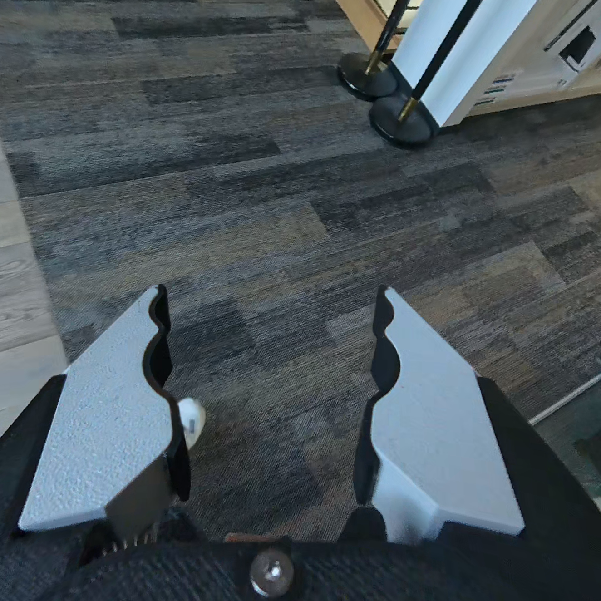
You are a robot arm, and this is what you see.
Question: Please give distance of pixel (235, 488) from pixel (406, 186). Report lengths in millimeters.
Answer: 1462mm

Question: Please give distance of pixel (422, 493) from pixel (145, 140). Report lengths in millimeters.
Answer: 1635mm

Question: Please give distance of pixel (159, 388) from pixel (436, 157). Report lengths in millimeters.
Answer: 2094mm

